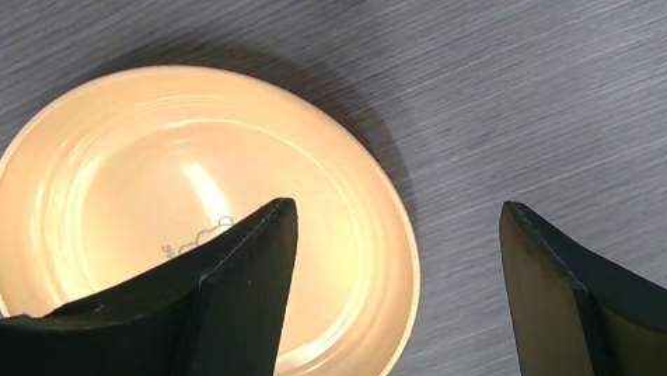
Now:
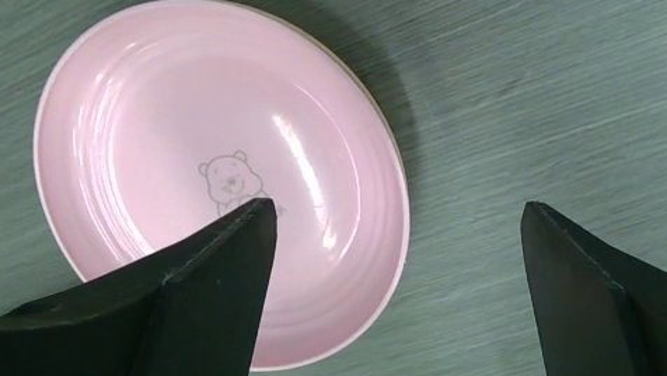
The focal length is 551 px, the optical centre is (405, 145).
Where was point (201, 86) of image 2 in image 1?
[143, 156]
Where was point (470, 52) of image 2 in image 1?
[439, 106]
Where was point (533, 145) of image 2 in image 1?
[507, 197]
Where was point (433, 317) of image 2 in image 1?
[409, 373]
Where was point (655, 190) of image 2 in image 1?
[628, 233]
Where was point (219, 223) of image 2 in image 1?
on the gripper
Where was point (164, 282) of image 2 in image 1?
on the gripper
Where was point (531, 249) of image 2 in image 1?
on the gripper
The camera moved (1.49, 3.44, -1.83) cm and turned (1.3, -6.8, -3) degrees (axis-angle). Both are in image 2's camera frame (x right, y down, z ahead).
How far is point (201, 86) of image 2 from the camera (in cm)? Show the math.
Match in image 1: (143, 156)
Lens distortion: small
Without the rotation = (143, 156) rotated by (-1.3, 6.8, 3) degrees = (219, 156)
Shift in y = 156 - 86 = 70 px
Pixels from centre = 156 - 145 = 11 px
Depth = (focal length * move down - pixels from centre * move ahead) / shift = (551 * 3.44 - 11 * (-1.83)) / 70 = (1895.44 - (-20.13)) / 70 = 1915.57 / 70 = 27.4 cm
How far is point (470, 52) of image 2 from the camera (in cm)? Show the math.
Match in image 1: (439, 106)
Lens distortion: small
Without the rotation = (439, 106) rotated by (-1.3, 6.8, 3) degrees = (507, 122)
Shift in y = 122 - 52 = 70 px
Pixels from centre = 122 - 145 = -23 px
Depth = (focal length * move down - pixels from centre * move ahead) / shift = (551 * 3.44 - (-23) * (-1.83)) / 70 = (1895.44 - 42.09) / 70 = 1853.35 / 70 = 26.5 cm
